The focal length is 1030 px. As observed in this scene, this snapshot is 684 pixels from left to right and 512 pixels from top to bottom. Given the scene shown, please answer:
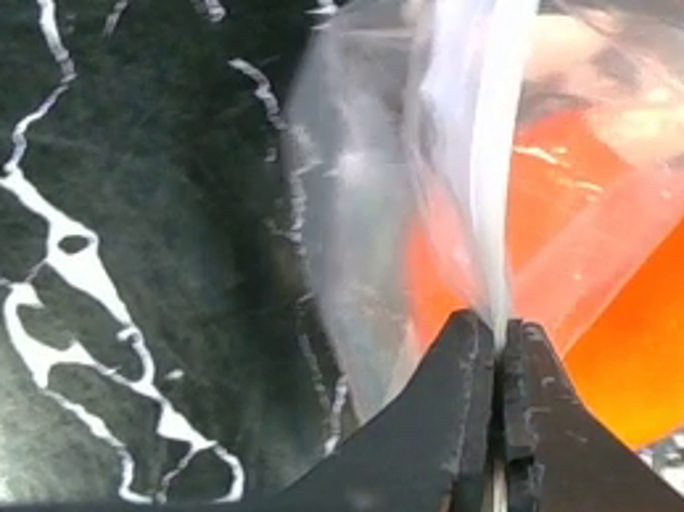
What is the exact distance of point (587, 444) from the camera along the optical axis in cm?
9.8

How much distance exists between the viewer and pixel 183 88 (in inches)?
9.84

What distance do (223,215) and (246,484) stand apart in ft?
0.210

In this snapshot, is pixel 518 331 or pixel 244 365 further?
pixel 244 365

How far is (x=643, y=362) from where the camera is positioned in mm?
186

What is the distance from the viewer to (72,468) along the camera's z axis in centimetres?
24.6

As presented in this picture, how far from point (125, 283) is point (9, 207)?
0.030 metres

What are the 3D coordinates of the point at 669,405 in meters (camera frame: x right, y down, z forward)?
(0.062, 0.028, 0.189)

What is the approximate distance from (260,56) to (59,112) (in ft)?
0.154

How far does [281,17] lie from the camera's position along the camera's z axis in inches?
9.98

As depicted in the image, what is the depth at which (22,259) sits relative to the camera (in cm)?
24.5

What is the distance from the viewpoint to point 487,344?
13.6cm

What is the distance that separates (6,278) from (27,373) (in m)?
0.022

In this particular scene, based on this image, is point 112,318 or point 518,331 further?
point 112,318

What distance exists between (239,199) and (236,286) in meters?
0.021

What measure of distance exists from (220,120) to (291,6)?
0.033 meters

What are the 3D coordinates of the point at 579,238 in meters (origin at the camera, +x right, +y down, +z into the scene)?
(0.042, -0.003, 0.179)

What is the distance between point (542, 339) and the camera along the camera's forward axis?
0.137 meters

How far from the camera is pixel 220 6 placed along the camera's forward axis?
0.251 metres

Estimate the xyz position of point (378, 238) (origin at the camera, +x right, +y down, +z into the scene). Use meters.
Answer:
(0.009, -0.004, 0.252)
